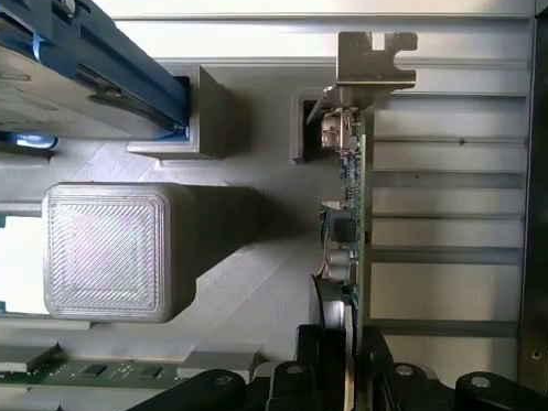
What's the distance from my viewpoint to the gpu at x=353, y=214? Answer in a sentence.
The depth of the gpu at x=353, y=214 is 15.4 centimeters.

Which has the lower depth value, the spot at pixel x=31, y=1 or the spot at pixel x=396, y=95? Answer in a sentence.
When the spot at pixel x=31, y=1 and the spot at pixel x=396, y=95 are compared by distance to the camera, the closer is the spot at pixel x=31, y=1.

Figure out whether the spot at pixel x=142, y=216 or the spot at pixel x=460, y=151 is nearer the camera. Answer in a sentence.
Of the two, the spot at pixel x=460, y=151 and the spot at pixel x=142, y=216, the one nearest the camera is the spot at pixel x=142, y=216.

